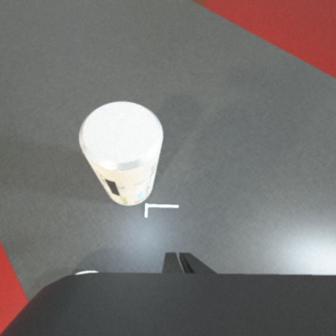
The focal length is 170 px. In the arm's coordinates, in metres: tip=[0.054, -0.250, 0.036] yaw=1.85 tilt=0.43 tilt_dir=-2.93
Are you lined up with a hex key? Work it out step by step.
Hex key: pixel (157, 206)
Spot straight below the gripper: (161, 251)
Gap right in the image ≈ -0.004 m
Gap up in the image ≈ 0.053 m
Image right, in the arm's axes = (cos(yaw), sin(yaw)) = (cos(1.85), sin(1.85)) = (-0.276, 0.961)
Image up, in the arm's axes = (-sin(yaw), cos(yaw)) = (-0.961, -0.276)
Move = gap right × image right + gap up × image up = -0.004 × (-0.276, 0.961) + 0.053 × (-0.961, -0.276) = (-0.050, -0.018) m
New position = tip + move = (0.054, -0.250) + (-0.050, -0.018) = (0.004, -0.268) m
Distance to move = √((-0.050)² + (-0.018)²) = 0.053 m
Lined up (within 0.02 m)? 0.053 ≥ 0.02, so no
